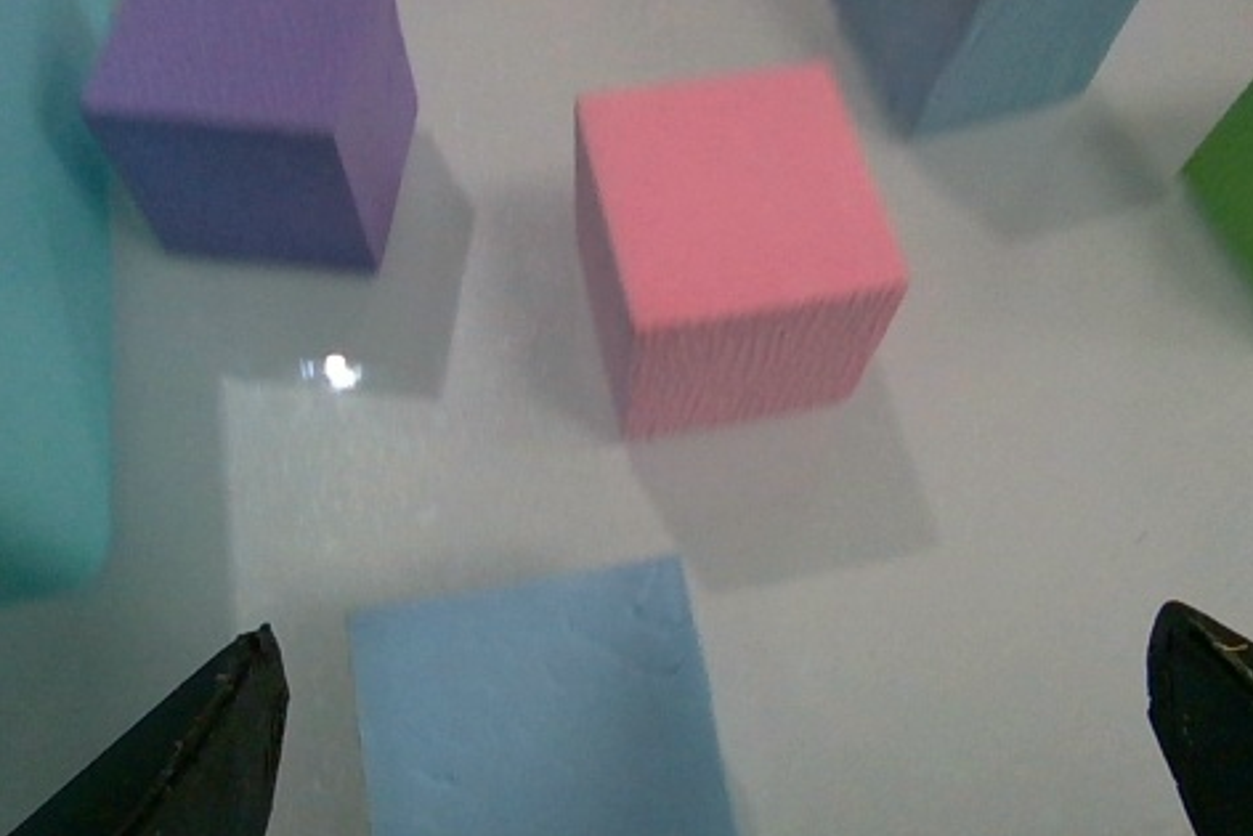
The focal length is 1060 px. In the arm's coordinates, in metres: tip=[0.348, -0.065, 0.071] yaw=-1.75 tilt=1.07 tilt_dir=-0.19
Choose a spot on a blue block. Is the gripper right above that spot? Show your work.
Blue block: at (545, 776)
Where the gripper would land: (617, 786)
Gap right in the image: about -0.011 m
Gap up in the image: about 0.001 m
Image right, in the arm's axes = (cos(yaw), sin(yaw)) = (cos(-1.75), sin(-1.75)) = (-0.178, -0.984)
Image up, in the arm's axes = (-sin(yaw), cos(yaw)) = (0.984, -0.178)
Move = gap right * image right + gap up * image up = -0.011 * (-0.178, -0.984) + 0.001 * (0.984, -0.178) = (0.003, 0.011) m
Goal = tip + move = (0.348, -0.065) + (0.003, 0.011) = (0.351, -0.054) m
Distance to move = sqrt(0.003^2 + 0.011^2) = 0.011 m
Lined up (within 0.02 m)? 0.011 < 0.02, so yes
